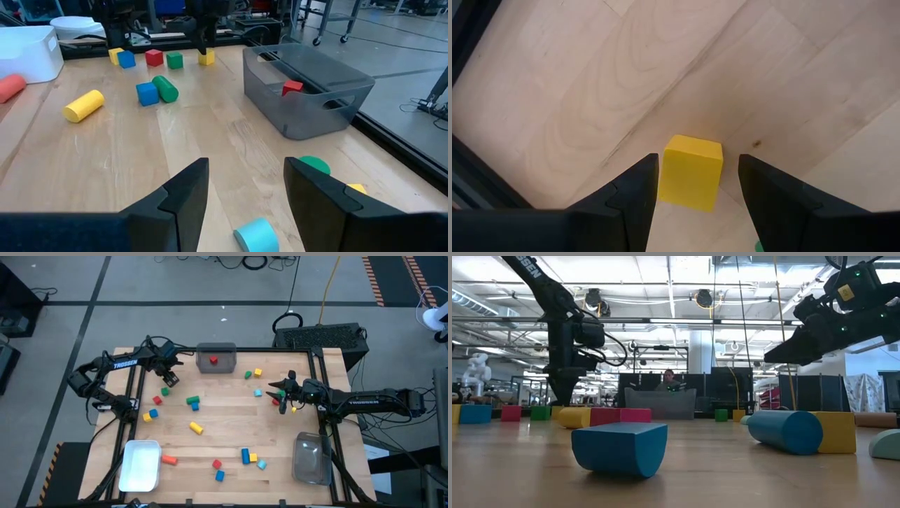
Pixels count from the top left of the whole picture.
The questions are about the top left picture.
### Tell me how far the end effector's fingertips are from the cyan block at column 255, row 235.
0.124 metres

